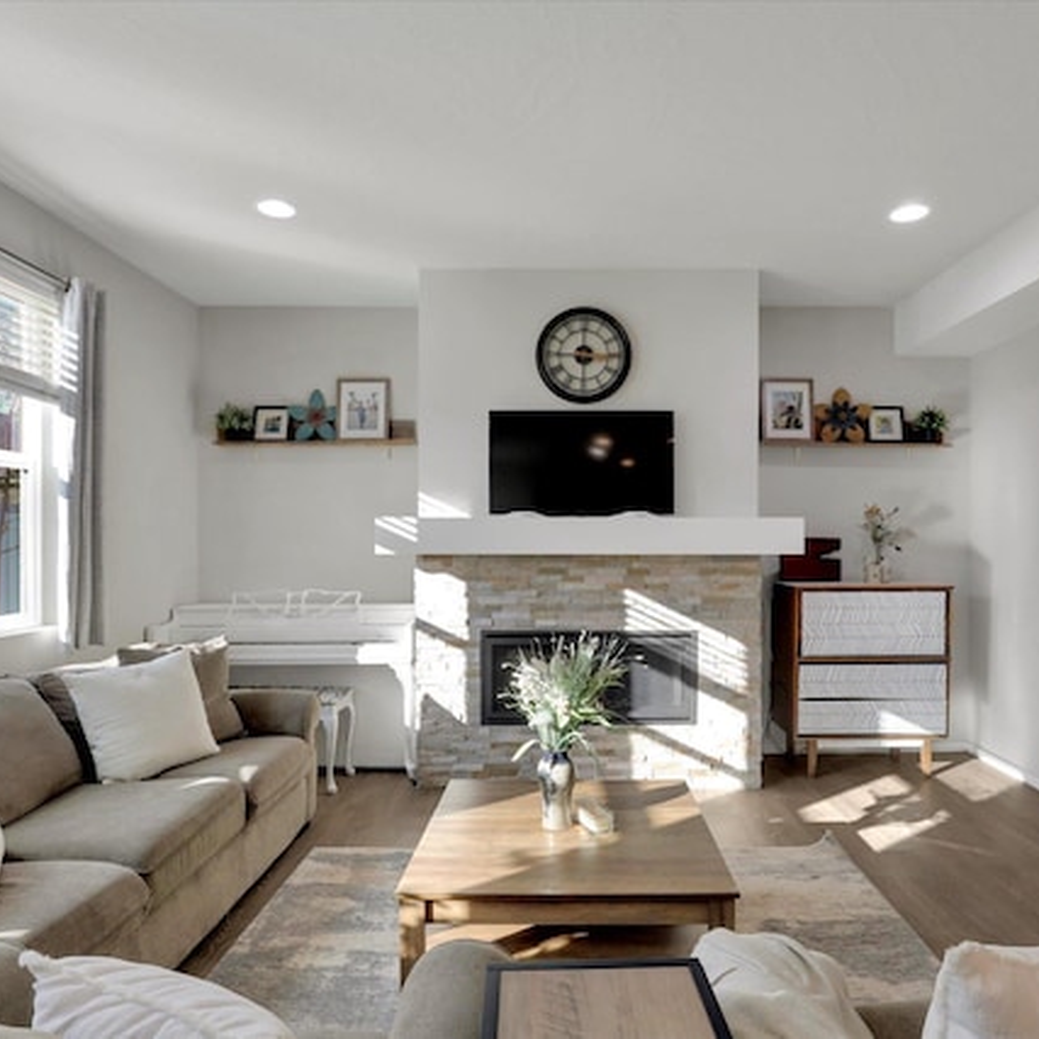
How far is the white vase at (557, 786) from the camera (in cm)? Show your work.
Edge pixels: (555, 752), (555, 830)
Physical size ≈ 25.3 cm
Size in the image = 830 − 752 = 78 px
Focal length ≈ 830 px
Distance from the camera = focal length × physical size ÷ size in the image = 830 × 25.3 ÷ 78 = 269.2 cm
